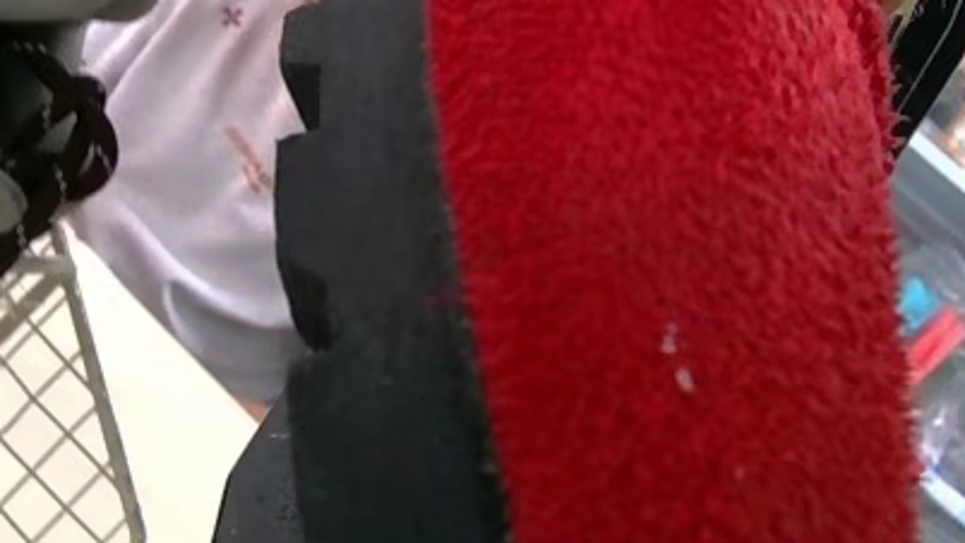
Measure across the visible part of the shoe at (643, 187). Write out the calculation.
True span ≈ 4.4 cm
Opposite edges: (286, 144), (888, 218)
Span in the image = √((888 - 286)² + (218 - 144)²) = 607 px
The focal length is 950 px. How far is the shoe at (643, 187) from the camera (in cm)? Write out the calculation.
Depth = focal length × true span / span in the image = 950 × 4.4 / 607 = 6.9 cm
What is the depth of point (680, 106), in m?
0.063
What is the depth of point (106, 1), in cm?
16.2
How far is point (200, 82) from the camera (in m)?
0.957
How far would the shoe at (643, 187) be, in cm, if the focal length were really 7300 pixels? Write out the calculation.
Depth = focal length × true span / span in the image = 7300 × 4.4 / 607 = 52.9 cm
